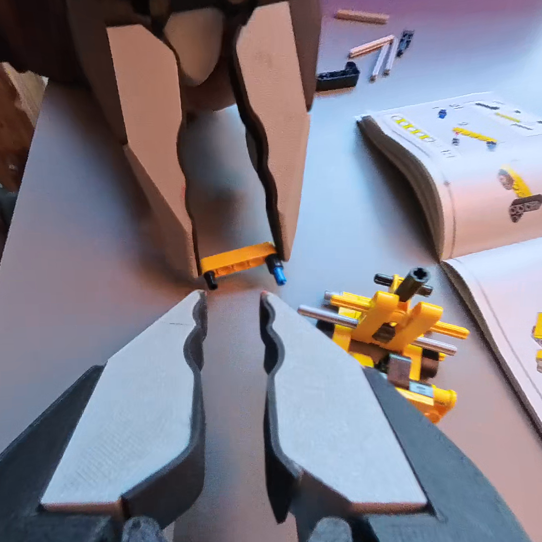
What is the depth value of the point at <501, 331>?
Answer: 0.185 meters
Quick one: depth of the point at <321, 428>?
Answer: 0.074 meters
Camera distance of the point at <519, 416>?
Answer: 0.167 meters
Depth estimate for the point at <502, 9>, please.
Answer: 0.356 meters
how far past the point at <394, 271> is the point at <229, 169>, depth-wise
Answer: 0.033 meters
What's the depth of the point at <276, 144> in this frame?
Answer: 0.170 meters
